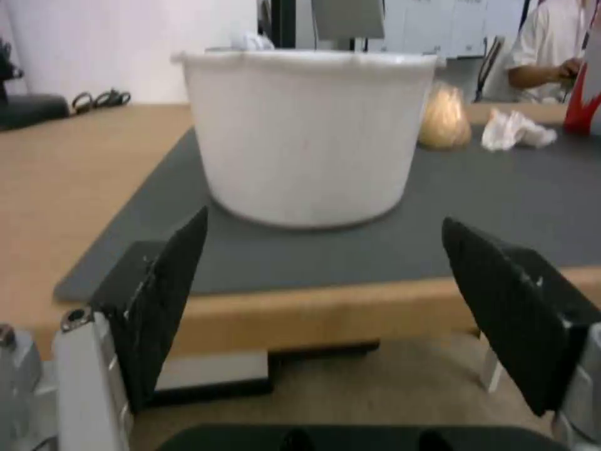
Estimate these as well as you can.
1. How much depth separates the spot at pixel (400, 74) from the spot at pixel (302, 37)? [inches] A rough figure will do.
roughly 96 inches
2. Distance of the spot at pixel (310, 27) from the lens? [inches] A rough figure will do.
roughly 100 inches
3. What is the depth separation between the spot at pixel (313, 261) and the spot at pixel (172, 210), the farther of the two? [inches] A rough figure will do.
roughly 2 inches
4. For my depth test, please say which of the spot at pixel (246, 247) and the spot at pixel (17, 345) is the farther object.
the spot at pixel (246, 247)
